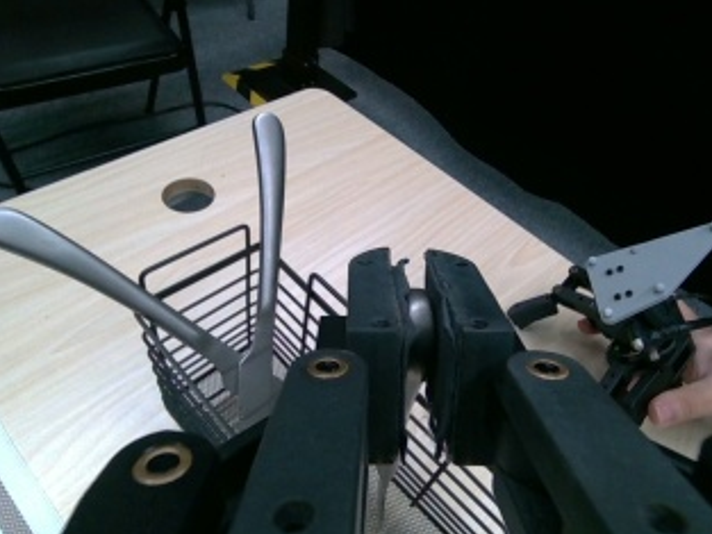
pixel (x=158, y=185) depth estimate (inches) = 19.2
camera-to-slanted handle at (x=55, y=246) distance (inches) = 8.5
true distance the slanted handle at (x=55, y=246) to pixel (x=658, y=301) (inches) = 12.7
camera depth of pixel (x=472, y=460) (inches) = 3.3
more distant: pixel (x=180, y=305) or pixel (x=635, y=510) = pixel (x=180, y=305)
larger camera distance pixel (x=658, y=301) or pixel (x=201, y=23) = pixel (x=201, y=23)
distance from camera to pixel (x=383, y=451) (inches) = 3.2
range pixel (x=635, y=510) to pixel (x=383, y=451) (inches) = 1.7
